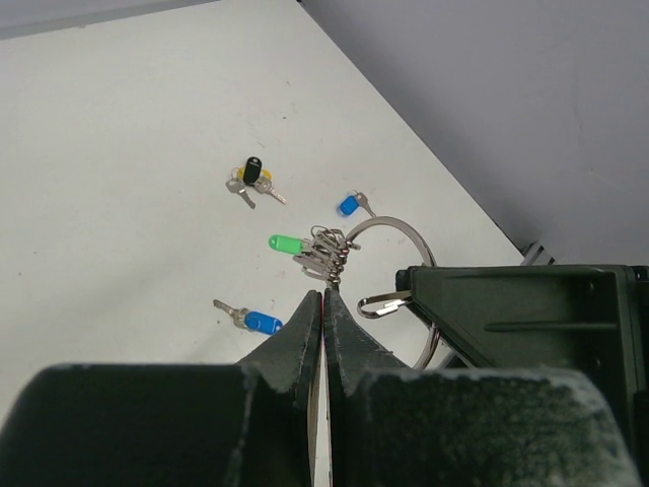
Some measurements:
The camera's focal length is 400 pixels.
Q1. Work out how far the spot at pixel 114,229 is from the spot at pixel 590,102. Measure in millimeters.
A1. 680 mm

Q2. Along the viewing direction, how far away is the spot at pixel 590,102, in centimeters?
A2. 58.0 cm

